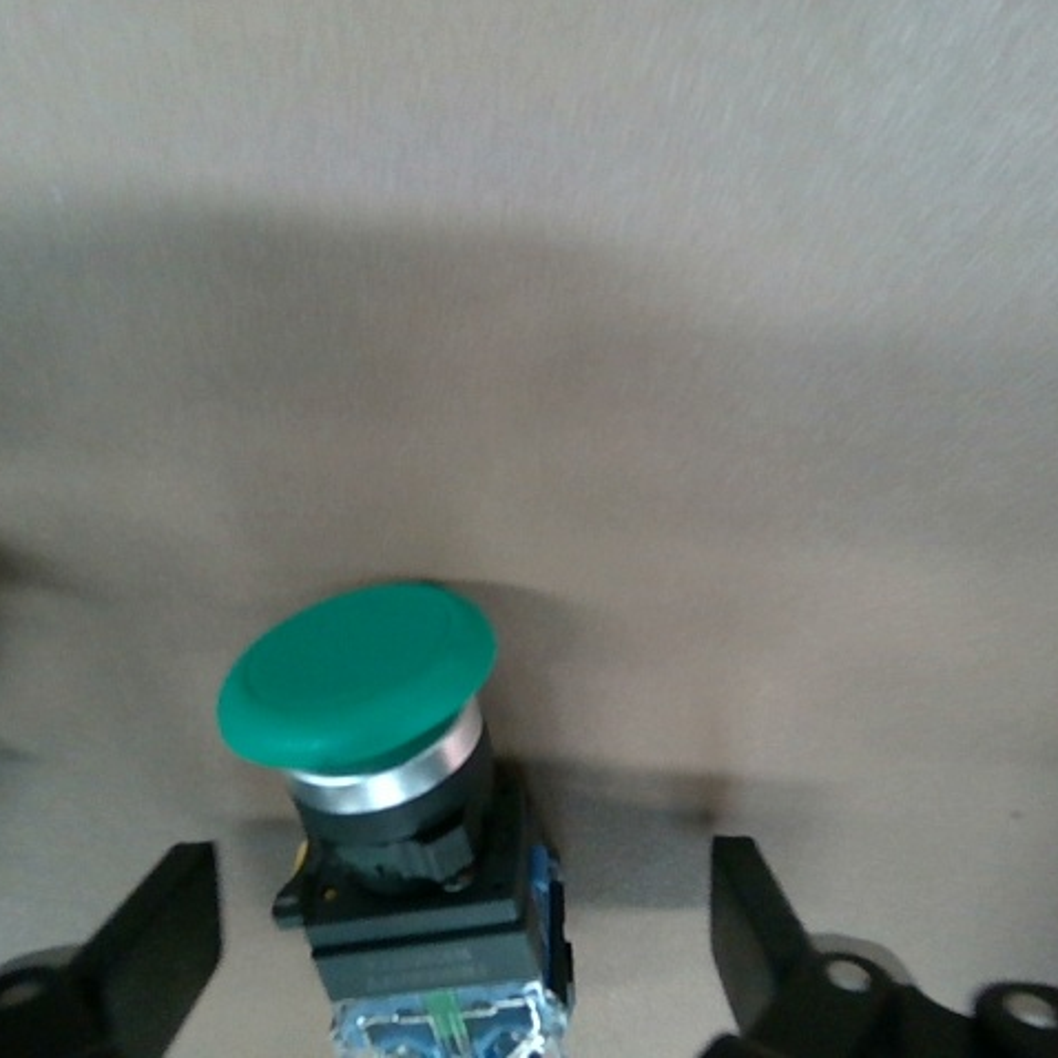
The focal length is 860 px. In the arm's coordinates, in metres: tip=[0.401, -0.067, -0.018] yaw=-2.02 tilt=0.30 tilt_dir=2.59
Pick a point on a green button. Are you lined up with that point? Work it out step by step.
Green button: at (357, 673)
Where the gripper would land: (468, 860)
Error right in the picture ~ -0.010 m
Error up in the picture ~ 0.060 m
Picture right, in the arm's axes = (cos(yaw), sin(yaw)) = (cos(-2.02), sin(-2.02)) = (-0.434, -0.901)
Picture up, in the arm's axes = (-sin(yaw), cos(yaw)) = (0.901, -0.434)
Move = error right * picture right + error up * picture up = -0.010 * (-0.434, -0.901) + 0.060 * (0.901, -0.434) = (0.058, -0.017) m
Target = tip + move = (0.401, -0.067) + (0.058, -0.017) = (0.459, -0.084) m
Distance to move = sqrt(0.058**2 + (-0.017)**2) = 0.060 m
Lined up (within 0.02 m)? 0.060 >= 0.02, so no
